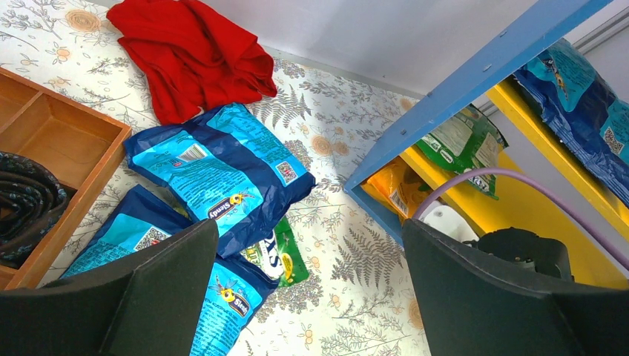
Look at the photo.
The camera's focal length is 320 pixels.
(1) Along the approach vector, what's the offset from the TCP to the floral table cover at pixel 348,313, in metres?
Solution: Around 0.062 m.
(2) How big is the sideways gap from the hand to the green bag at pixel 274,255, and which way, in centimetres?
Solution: Left by 5.1 cm.
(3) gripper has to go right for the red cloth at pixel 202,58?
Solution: No.
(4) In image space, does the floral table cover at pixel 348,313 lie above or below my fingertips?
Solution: Below.
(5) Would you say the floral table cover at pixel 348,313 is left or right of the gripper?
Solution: Right.
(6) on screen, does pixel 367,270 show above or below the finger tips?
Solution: Below.
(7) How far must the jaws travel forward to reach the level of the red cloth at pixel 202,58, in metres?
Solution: Around 0.338 m.
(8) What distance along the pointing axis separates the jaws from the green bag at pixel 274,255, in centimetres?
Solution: Around 10.5 cm.
